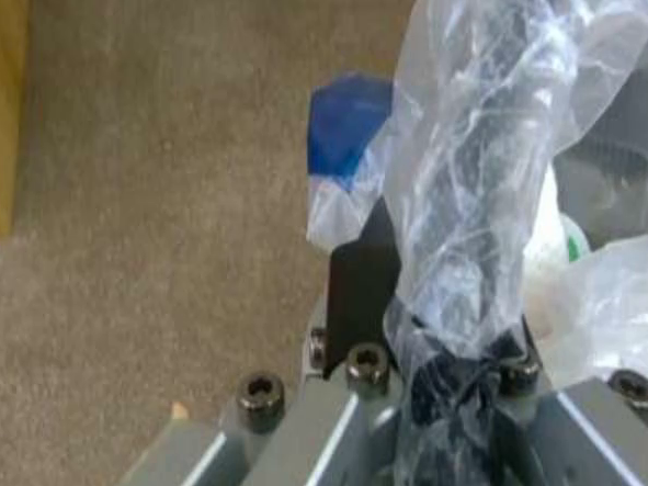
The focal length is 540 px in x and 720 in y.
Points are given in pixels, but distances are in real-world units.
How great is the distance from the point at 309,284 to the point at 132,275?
176mm

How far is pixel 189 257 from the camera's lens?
560 millimetres

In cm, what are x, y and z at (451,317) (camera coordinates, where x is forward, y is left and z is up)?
(10.0, -2.4, -1.1)

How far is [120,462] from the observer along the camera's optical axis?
1.574 feet

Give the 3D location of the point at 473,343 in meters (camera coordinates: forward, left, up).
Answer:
(0.099, -0.028, -0.014)

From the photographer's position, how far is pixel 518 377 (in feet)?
0.323

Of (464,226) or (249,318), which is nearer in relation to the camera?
(464,226)

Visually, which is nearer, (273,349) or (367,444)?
(367,444)

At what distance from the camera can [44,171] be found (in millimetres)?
570

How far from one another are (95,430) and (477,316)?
46.4cm

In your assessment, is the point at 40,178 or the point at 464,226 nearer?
the point at 464,226

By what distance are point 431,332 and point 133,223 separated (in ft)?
1.675

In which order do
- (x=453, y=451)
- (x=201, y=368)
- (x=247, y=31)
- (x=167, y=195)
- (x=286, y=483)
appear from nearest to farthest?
1. (x=286, y=483)
2. (x=453, y=451)
3. (x=201, y=368)
4. (x=167, y=195)
5. (x=247, y=31)

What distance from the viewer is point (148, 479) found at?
81mm

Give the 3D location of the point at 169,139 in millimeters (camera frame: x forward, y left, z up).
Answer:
(607, 168, 86)

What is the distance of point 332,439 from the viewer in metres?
0.084

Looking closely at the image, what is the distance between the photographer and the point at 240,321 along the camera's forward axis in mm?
544

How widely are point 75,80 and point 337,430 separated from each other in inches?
24.40

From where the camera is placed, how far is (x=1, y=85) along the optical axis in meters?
0.538

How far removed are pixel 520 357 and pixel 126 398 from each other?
46.3 centimetres

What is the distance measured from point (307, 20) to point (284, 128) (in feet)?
0.455

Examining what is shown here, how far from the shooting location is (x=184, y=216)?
576 mm

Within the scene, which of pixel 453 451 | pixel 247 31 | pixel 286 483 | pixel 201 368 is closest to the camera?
pixel 286 483
